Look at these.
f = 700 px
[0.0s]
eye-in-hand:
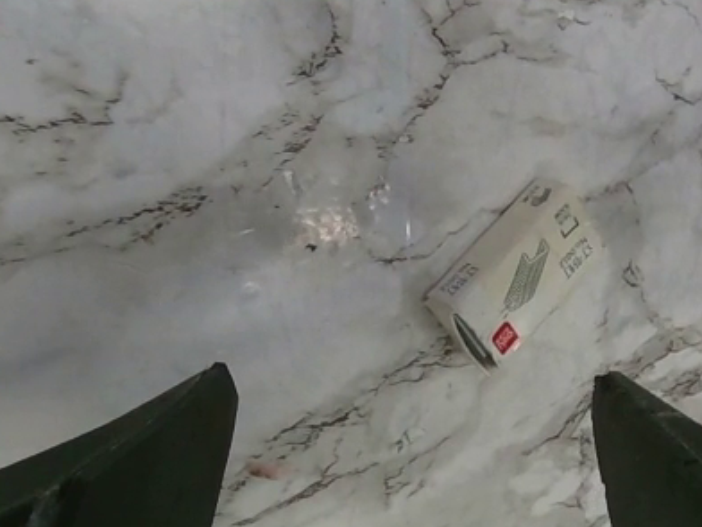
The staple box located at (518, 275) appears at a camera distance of 0.212 m.
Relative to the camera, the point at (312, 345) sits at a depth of 0.201 m.
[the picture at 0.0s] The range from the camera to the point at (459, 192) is 0.212 m.
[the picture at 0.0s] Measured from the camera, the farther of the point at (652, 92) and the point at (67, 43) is the point at (652, 92).
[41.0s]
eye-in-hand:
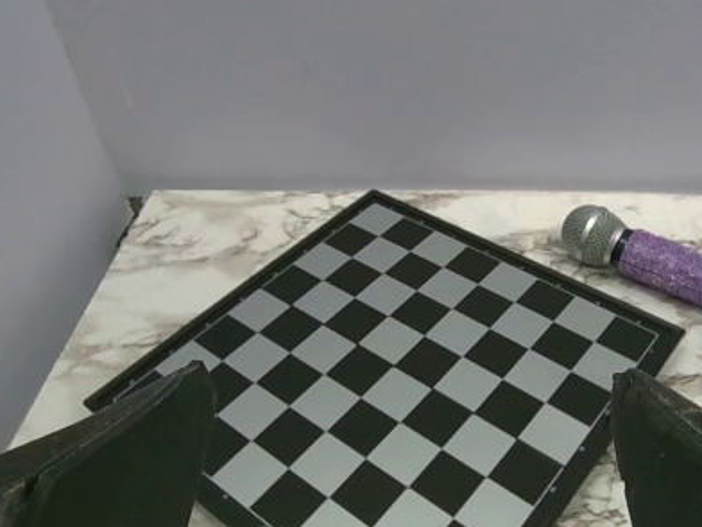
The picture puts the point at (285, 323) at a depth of 0.561 m.
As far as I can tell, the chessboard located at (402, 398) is 0.490 m from the camera.
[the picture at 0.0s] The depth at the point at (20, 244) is 0.159 m.
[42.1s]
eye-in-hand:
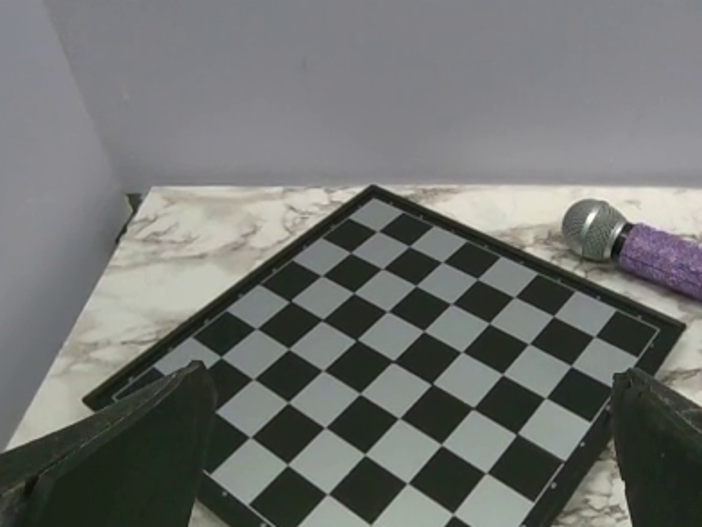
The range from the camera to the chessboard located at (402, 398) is 0.485 m.
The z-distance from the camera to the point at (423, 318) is 0.541 m.
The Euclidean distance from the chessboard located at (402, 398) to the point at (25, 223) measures 0.351 m.
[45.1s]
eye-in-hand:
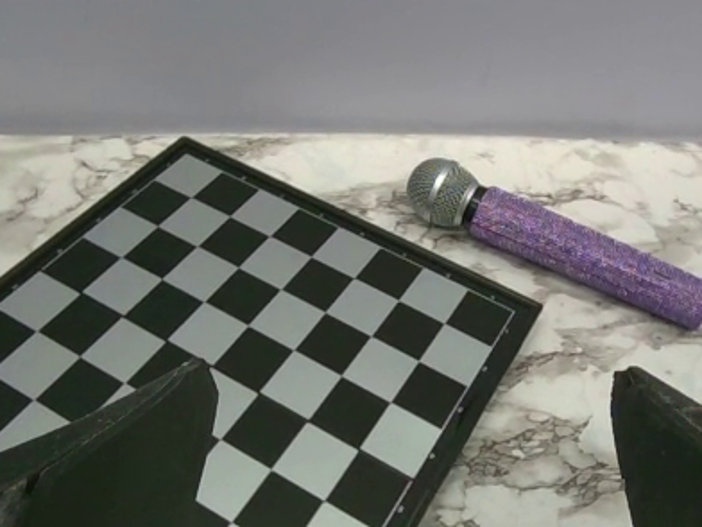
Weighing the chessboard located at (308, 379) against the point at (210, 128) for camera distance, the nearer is the chessboard located at (308, 379).
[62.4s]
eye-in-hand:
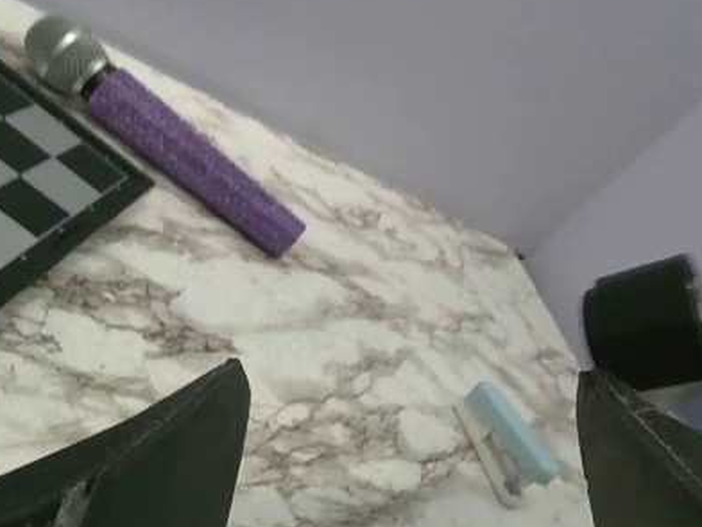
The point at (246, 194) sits 0.571 m from the camera.
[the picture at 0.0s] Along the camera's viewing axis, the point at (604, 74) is 0.228 m out.
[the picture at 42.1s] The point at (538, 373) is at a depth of 0.487 m.
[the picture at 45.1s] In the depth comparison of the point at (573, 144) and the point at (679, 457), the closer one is the point at (679, 457).
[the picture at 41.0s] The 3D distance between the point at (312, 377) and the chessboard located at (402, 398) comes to 0.069 m.
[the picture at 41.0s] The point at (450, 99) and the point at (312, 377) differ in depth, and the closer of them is the point at (312, 377).
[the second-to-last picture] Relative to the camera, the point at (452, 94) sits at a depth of 0.603 m.
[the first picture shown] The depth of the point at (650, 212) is 0.258 m.
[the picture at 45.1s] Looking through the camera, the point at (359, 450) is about 0.407 m away.
